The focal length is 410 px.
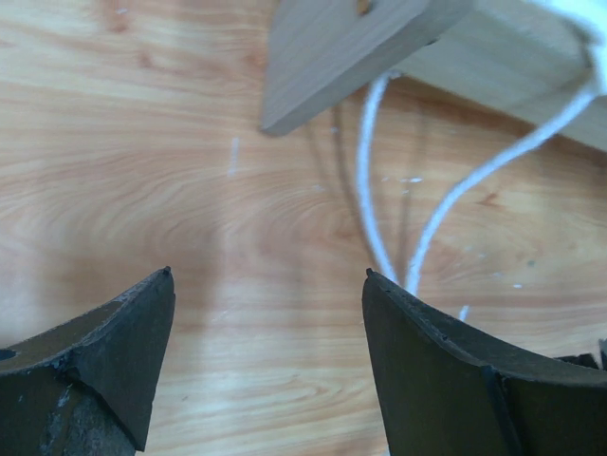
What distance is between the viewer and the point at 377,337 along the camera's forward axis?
5.11 inches

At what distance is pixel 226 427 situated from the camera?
0.680 ft

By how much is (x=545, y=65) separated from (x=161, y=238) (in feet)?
0.609

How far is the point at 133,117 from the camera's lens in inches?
7.83

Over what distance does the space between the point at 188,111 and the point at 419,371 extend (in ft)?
0.573

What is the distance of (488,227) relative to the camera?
0.320m

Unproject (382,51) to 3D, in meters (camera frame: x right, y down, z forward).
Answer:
(0.027, -0.061, 0.145)

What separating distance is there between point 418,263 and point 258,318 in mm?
120

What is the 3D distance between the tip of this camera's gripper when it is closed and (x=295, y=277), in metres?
0.088

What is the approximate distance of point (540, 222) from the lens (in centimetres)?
35.2

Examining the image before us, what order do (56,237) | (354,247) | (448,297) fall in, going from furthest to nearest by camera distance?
(448,297)
(354,247)
(56,237)

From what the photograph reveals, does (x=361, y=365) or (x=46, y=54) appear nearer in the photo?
(x=46, y=54)

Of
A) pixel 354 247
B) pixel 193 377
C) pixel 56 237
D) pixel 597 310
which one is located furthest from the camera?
pixel 597 310

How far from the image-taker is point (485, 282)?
313mm

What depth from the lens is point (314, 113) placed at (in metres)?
0.199

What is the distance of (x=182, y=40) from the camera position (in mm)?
216

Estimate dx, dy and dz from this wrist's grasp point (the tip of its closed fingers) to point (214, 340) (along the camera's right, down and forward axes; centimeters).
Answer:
(-3.3, 3.9, 6.0)

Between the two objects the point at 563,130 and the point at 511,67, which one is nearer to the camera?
the point at 511,67

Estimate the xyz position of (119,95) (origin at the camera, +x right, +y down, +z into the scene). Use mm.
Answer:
(-92, -66, 196)

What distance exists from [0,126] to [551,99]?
0.834 ft

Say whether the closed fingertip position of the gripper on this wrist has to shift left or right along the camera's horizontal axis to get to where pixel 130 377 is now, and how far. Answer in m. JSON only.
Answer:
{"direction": "left", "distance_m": 0.030}

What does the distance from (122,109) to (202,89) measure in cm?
4.4

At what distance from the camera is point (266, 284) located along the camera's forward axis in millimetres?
226

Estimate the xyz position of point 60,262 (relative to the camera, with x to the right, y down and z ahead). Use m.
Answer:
(-0.110, 0.016, 0.177)

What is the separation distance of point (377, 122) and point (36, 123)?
0.199 metres

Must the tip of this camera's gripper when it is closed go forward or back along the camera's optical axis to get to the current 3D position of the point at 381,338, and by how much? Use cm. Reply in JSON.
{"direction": "back", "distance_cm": 2.3}

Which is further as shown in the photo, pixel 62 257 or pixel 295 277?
pixel 295 277
